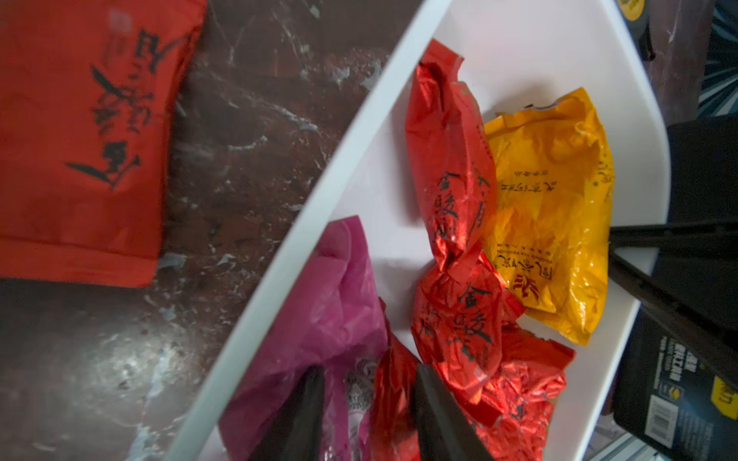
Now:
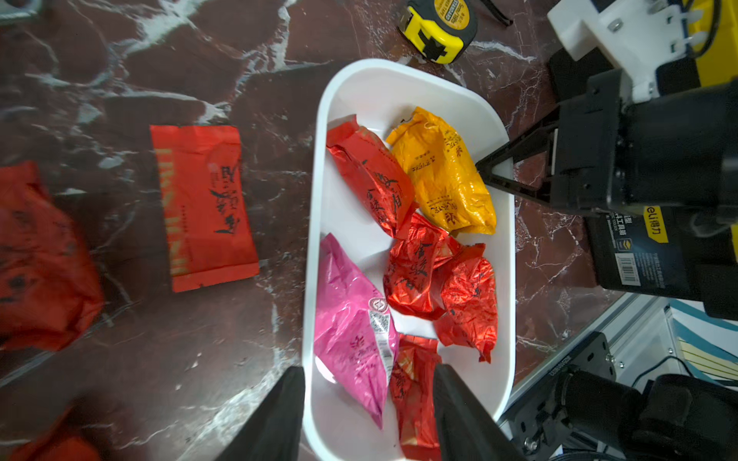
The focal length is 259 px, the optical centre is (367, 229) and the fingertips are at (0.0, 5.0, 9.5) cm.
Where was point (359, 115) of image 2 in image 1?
[466, 64]
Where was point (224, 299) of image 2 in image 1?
[56, 307]
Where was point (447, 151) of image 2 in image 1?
[593, 184]
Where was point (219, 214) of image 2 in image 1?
[93, 131]
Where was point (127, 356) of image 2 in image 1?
out of view
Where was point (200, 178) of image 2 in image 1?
[80, 30]
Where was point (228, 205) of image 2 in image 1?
[124, 118]
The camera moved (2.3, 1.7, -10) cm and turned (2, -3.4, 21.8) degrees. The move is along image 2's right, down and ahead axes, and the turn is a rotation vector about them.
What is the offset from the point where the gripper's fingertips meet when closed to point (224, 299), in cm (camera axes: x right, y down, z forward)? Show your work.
In image 1: (56, 307)
Lens distortion: small
Without the rotation = (56, 307) rotated by (-2, 3.4, -21.8) degrees = (135, 415)
Parallax in y = 415 - 299 = 116 px
Pixels from centre = 415 - 229 = 186 px
Depth = (focal length × move down - pixels from centre × move ahead) / parallax = (259 × 1.7 - 186 × (-10)) / 116 = (440.3 - (-1860)) / 116 = 2300.3 / 116 = 19.8 cm
Right of the camera ≈ -11.0 cm
Down from the camera ≈ 5.0 cm
From the fingertips = (right, down, depth) - fingertips = (-11.0, 5.0, 19.8) - (0.0, 5.0, 9.5) = (-11.0, 0.0, 10.3) cm
Would the fingertips close on that exact spot? no
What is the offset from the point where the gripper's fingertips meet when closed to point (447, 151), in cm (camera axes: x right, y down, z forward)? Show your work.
In image 1: (593, 184)
Lens distortion: small
Without the rotation = (593, 184) rotated by (-2, 3.4, -21.8) degrees = (585, 104)
Parallax in x = 585 - 447 = 138 px
Pixels from centre = 585 - 367 = 218 px
Depth = (focal length × move right - pixels from centre × move ahead) / parallax = (259 × 2.3 - 218 × (-10)) / 138 = (595.7 - (-2180)) / 138 = 2775.7 / 138 = 20.1 cm
Right of the camera ≈ 6.2 cm
Down from the camera ≈ -5.7 cm
From the fingertips = (right, down, depth) - fingertips = (6.2, -5.7, 20.1) - (0.0, 5.0, 9.5) = (6.2, -10.7, 10.6) cm
Would the fingertips close on that exact spot? no
